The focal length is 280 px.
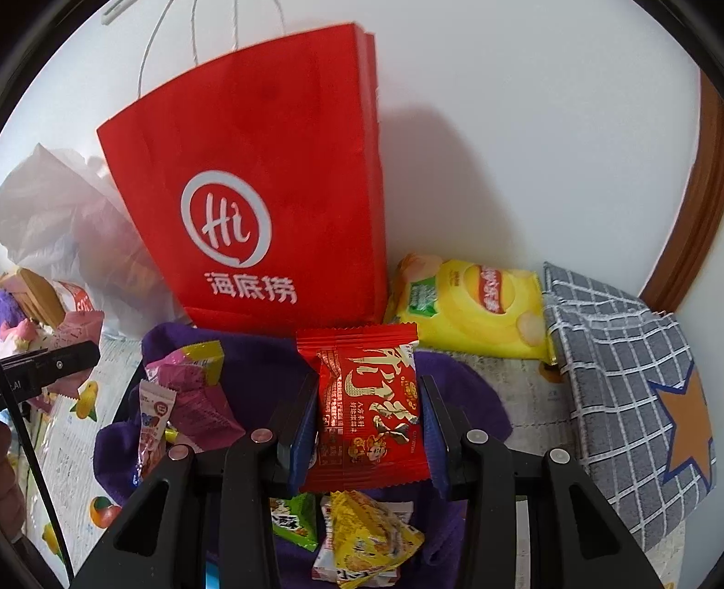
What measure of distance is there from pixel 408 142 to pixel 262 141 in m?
0.164

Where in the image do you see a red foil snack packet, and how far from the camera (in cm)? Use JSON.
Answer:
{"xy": [369, 407], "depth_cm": 9.8}

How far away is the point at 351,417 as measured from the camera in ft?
0.316

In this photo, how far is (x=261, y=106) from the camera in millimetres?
123

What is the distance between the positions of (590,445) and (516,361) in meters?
0.123

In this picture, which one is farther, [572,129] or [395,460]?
[572,129]

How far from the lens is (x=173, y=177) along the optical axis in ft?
0.531

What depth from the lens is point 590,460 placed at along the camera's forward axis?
137 millimetres

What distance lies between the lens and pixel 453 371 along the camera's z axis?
221 mm

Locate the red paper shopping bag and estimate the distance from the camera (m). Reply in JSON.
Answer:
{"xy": [272, 181], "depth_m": 0.158}

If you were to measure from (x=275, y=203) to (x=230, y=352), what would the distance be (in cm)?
17.2

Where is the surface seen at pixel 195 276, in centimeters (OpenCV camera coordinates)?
(-15.9, -1.9, 23.6)

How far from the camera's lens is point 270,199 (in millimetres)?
168

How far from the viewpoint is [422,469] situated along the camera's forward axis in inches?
3.62

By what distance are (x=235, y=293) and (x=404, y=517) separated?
231 millimetres

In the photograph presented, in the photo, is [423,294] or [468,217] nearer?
[423,294]

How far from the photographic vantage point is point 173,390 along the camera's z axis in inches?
7.37

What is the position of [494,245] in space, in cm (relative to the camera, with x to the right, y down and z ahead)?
(15.9, -6.1, 31.1)

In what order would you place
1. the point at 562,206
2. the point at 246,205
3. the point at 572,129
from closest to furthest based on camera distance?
the point at 246,205, the point at 572,129, the point at 562,206
